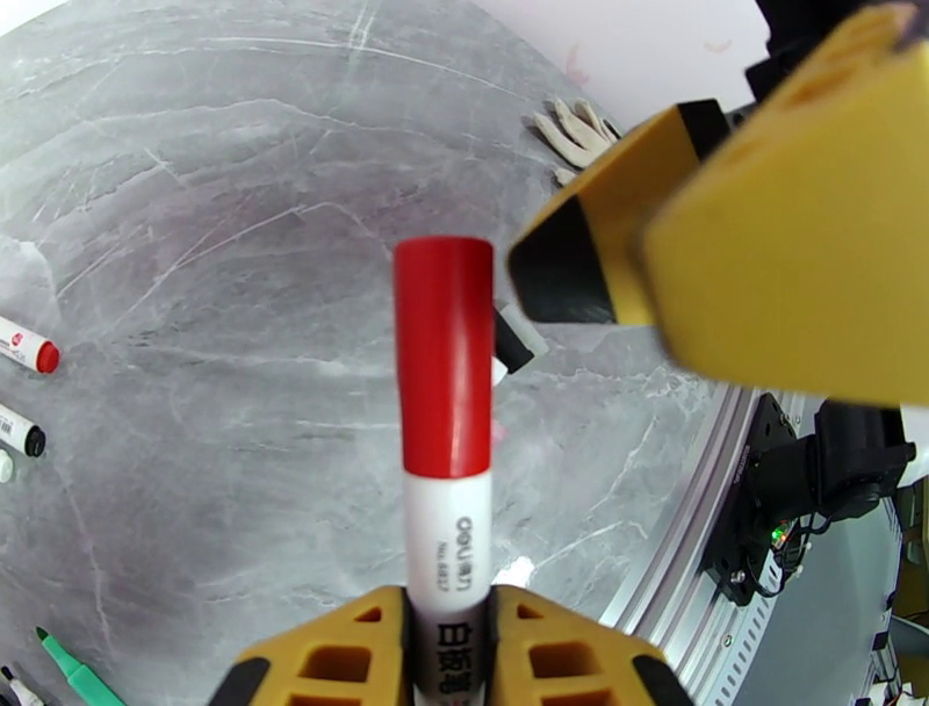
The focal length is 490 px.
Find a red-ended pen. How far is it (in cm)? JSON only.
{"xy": [443, 273], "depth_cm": 7.2}
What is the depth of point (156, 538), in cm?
17.1
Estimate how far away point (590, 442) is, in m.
0.28
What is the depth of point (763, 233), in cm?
3.3
